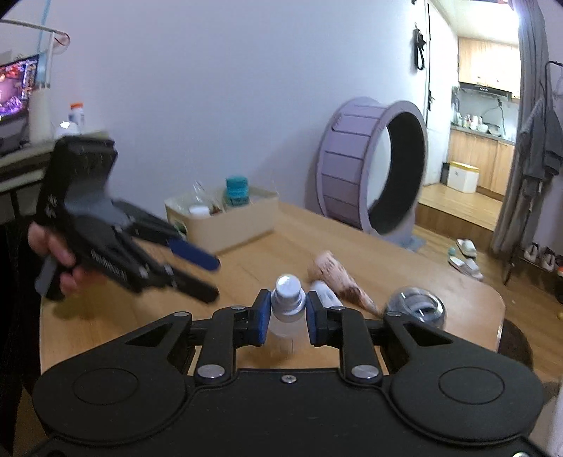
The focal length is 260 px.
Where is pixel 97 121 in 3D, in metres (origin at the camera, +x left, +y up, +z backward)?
(0.660, 0.384, -0.665)

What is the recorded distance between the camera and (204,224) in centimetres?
37.2

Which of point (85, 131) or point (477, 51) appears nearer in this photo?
point (85, 131)

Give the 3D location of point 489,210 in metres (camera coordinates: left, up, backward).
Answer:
(-1.992, 0.225, -2.032)

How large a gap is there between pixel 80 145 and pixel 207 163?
2.967ft

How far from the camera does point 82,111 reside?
1.919 feet

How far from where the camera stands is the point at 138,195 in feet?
2.897

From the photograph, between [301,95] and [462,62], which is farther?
[462,62]

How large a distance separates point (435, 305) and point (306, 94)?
1.250 metres

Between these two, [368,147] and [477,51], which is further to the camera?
[477,51]

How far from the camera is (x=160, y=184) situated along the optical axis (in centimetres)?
93.0

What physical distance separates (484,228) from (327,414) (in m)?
2.152

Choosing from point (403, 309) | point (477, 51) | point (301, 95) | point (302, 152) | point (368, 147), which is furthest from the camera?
point (477, 51)

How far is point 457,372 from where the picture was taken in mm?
45

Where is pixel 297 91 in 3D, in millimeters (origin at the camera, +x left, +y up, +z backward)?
(-41, 699, -1164)

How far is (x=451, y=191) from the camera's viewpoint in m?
2.551

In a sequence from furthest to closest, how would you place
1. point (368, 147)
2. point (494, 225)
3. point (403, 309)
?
point (494, 225) → point (368, 147) → point (403, 309)

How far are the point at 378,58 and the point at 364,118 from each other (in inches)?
31.25

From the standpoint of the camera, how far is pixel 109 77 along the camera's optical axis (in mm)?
625

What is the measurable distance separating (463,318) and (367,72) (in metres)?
1.652

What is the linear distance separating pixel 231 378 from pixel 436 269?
43.3 cm

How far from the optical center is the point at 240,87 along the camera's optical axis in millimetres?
980

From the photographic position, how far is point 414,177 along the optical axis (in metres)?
1.618
